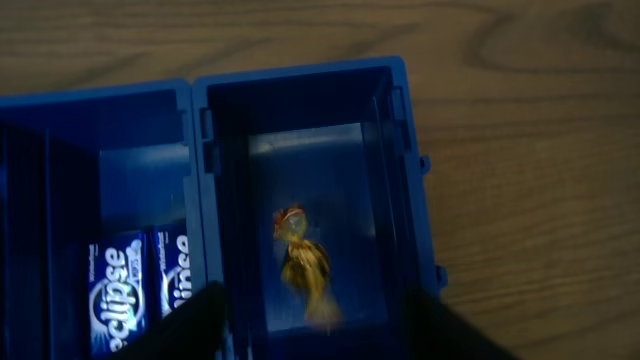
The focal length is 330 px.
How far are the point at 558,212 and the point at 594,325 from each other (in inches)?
3.16

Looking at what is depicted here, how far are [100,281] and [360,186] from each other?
17.0cm

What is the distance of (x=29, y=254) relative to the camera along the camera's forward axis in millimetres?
160

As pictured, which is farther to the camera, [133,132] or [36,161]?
[133,132]

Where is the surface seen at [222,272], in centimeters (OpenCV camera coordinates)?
(-4.0, 3.8, 13.8)

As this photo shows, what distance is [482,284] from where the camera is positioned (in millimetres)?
226

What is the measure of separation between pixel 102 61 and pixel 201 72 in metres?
0.071

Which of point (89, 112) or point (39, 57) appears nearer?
point (89, 112)

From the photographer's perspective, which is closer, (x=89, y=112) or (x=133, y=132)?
(x=89, y=112)

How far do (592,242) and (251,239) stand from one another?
0.240 m

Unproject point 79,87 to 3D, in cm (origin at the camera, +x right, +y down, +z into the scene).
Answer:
(-17.0, -6.8, 23.1)

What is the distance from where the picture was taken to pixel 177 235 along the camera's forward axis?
0.620ft

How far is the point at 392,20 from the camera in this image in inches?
9.72

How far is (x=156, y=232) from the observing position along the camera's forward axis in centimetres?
18.9

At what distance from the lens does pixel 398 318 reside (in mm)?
192

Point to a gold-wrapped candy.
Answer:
(303, 265)

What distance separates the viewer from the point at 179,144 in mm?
225

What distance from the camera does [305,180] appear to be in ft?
0.742
